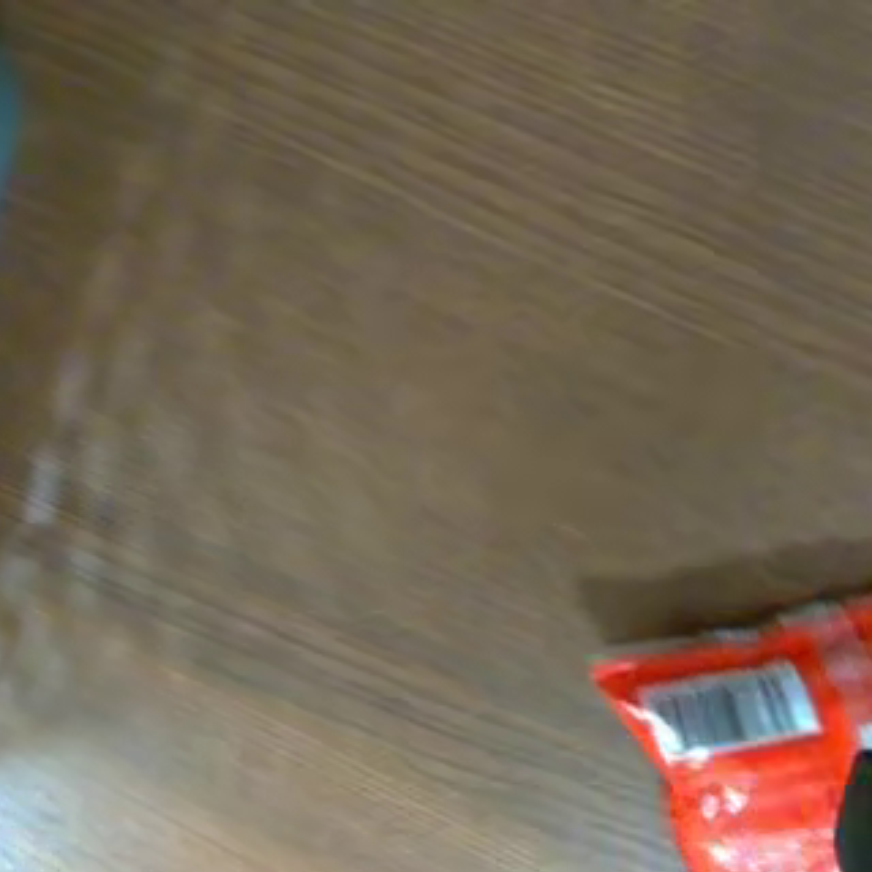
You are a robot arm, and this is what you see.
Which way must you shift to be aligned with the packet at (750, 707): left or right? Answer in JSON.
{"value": "right"}
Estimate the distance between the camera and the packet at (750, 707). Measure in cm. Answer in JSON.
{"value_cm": 25.1}
